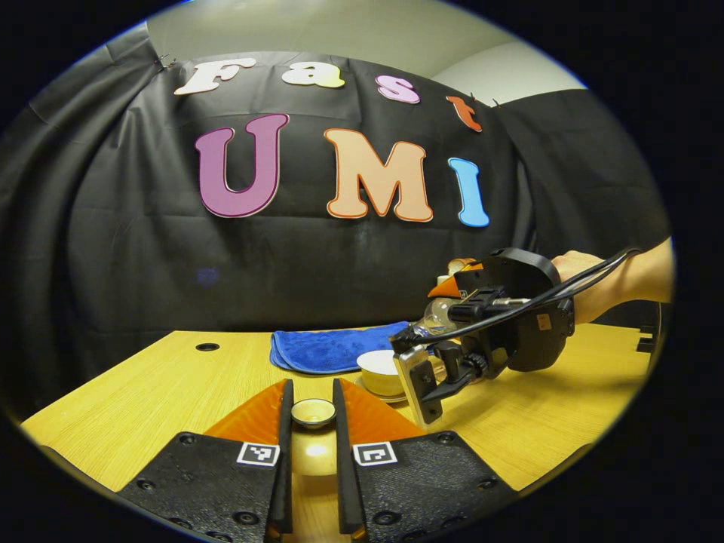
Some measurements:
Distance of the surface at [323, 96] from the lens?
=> Around 58.8 cm.
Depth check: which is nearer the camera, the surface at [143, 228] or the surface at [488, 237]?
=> The surface at [143, 228] is in front.
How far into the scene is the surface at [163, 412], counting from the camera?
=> Maybe 15.0 cm.
